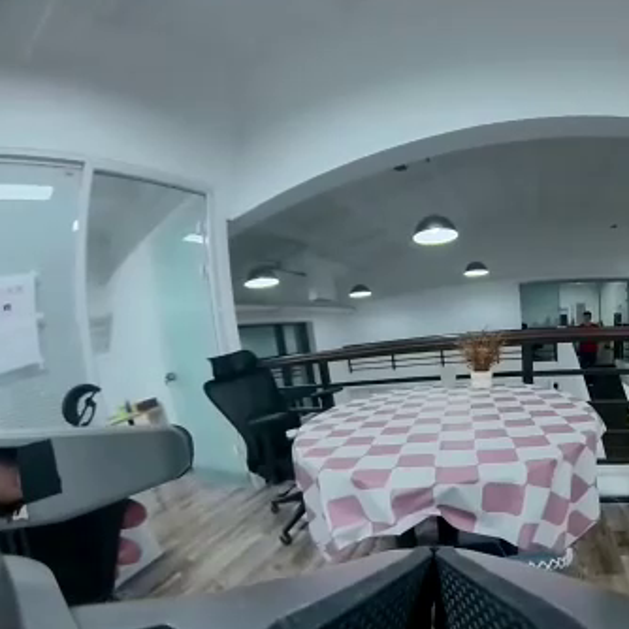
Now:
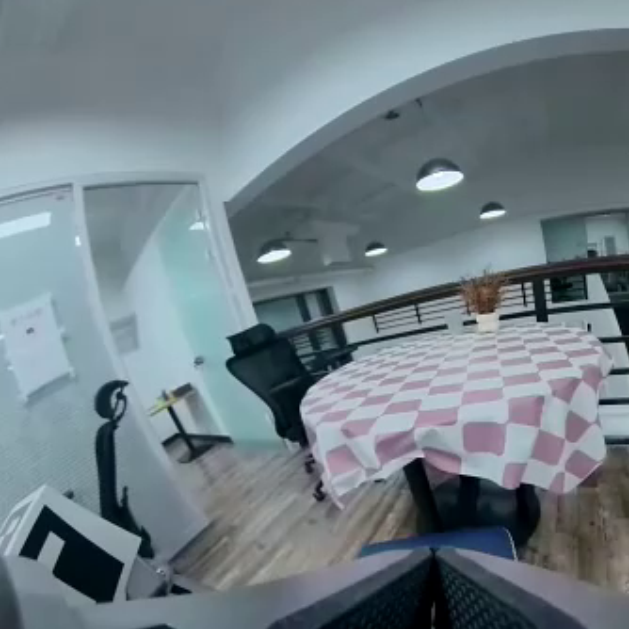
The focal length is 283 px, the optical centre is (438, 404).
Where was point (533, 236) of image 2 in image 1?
[511, 297]
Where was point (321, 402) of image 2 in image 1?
[318, 444]
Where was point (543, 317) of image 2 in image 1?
[529, 379]
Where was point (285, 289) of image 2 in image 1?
[265, 317]
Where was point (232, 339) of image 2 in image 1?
[213, 362]
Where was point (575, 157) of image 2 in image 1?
[558, 228]
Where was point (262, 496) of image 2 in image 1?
[222, 532]
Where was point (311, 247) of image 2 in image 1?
[299, 280]
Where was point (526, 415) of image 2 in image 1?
[541, 477]
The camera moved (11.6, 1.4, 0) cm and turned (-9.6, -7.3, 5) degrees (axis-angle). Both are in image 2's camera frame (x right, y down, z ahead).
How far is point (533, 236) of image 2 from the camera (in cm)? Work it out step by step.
Same point in image 1: (511, 297)
Lens distortion: too large to triangulate
Depth ≈ 484.8 cm
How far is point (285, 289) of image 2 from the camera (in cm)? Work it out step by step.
Same point in image 1: (265, 317)
Lens distortion: too large to triangulate
Depth ≈ 466.2 cm
